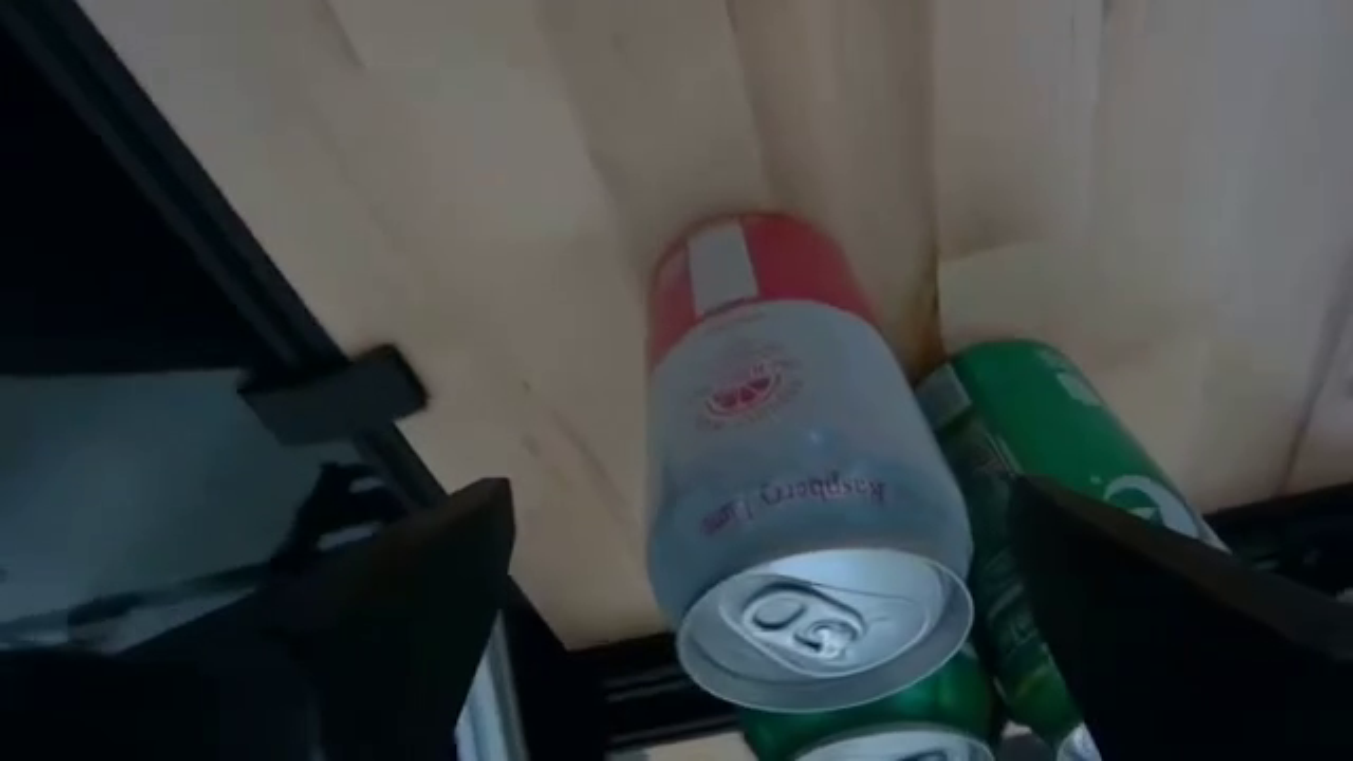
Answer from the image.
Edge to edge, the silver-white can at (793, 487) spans 5.8 cm.
